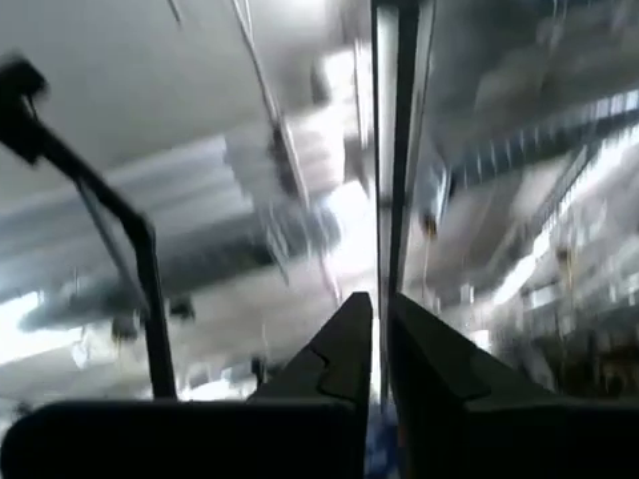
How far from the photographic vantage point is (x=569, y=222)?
2067 millimetres

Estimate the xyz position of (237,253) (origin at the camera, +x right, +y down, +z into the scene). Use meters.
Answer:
(-0.359, 0.061, 1.934)

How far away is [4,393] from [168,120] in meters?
2.329

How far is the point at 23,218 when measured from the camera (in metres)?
1.520

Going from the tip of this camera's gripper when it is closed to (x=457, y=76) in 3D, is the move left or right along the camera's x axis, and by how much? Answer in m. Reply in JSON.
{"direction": "right", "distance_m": 0.371}

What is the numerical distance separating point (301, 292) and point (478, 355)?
2326 millimetres

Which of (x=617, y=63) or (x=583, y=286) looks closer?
(x=617, y=63)

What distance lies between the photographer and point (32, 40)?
997 mm

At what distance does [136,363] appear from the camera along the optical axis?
2644 mm

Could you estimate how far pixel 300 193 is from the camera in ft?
5.416

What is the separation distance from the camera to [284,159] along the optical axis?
4.872 feet

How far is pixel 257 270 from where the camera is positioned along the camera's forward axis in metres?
2.090

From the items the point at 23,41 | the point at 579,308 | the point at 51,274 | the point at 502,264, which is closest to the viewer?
the point at 23,41

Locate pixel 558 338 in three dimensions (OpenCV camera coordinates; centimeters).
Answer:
(182.8, 75.8, 320.8)

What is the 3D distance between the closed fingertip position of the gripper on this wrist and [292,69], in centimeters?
118.0

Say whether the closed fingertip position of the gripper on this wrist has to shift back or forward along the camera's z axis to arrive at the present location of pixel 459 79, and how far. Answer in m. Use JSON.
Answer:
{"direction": "forward", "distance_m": 1.087}

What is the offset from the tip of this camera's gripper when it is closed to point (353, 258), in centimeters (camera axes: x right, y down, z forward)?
(15.8, 7.9, 207.9)

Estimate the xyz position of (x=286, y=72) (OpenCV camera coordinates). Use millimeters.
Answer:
(-88, -458, 1189)

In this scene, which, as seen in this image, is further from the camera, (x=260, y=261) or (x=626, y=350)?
(x=626, y=350)

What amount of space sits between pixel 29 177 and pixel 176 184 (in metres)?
0.430

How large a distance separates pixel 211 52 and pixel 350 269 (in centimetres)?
141.5

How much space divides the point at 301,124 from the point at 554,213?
132.0cm

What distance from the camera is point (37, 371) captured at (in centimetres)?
247.6

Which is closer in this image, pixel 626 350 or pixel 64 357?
pixel 64 357

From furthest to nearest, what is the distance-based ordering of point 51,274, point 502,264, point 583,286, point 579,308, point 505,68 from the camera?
point 579,308 > point 583,286 > point 502,264 > point 51,274 > point 505,68

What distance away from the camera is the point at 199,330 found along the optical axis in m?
2.534

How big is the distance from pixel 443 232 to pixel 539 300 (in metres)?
1.462
